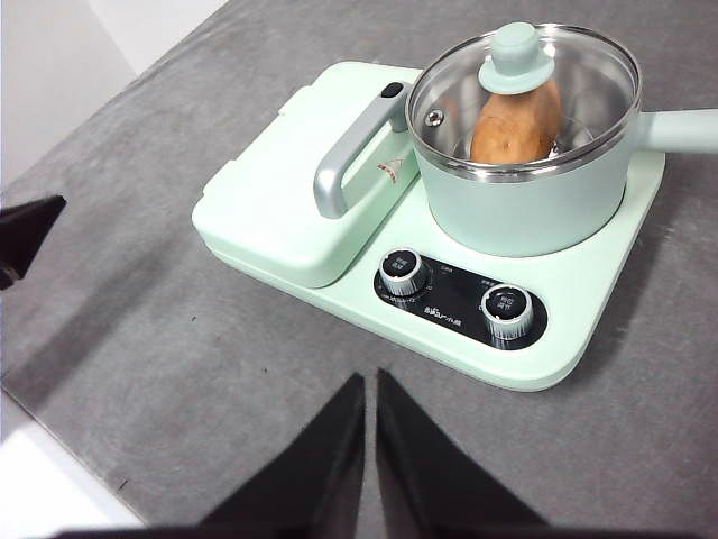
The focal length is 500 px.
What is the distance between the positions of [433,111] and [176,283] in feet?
1.075

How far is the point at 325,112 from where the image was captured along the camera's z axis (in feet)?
1.652

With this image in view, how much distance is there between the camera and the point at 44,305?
1.888 feet

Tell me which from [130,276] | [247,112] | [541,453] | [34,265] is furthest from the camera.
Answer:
[247,112]

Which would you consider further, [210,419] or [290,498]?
[210,419]

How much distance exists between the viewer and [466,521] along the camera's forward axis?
6.7 centimetres

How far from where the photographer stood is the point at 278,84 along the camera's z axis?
0.736m

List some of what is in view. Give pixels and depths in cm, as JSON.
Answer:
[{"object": "potato", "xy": [516, 120], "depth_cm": 35.2}, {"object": "small steamer", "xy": [537, 180], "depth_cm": 31.6}, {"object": "lid", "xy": [522, 99], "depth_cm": 34.7}]

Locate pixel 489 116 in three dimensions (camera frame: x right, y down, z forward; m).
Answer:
(0.087, -0.109, 0.362)

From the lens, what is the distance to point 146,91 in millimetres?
834

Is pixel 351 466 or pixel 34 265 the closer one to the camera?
pixel 351 466

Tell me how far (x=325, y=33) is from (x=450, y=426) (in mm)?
653

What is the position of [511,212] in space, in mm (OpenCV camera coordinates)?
(97, -37, 342)

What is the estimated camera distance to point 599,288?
0.348 metres

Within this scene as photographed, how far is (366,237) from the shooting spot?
42.1 centimetres

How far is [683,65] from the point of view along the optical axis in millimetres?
538

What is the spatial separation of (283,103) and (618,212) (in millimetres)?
481

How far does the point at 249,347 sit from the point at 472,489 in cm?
41.2
